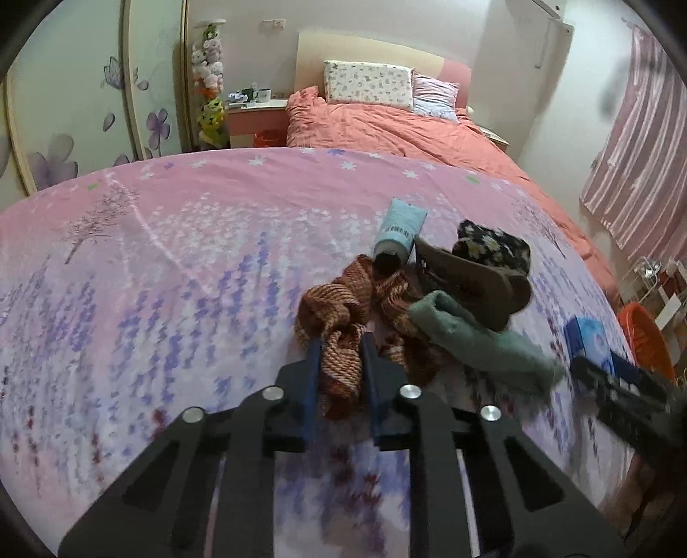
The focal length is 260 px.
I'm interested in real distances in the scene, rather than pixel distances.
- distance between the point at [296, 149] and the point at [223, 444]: 13.2 in
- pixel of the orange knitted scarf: [343, 317]
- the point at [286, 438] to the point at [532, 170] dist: 129.4 in
